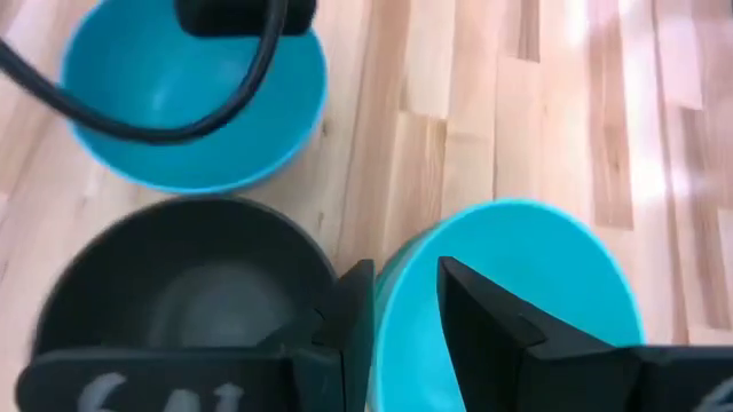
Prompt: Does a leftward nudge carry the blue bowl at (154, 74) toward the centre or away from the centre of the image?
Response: away from the centre

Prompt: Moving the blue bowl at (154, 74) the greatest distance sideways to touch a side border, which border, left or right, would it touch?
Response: right

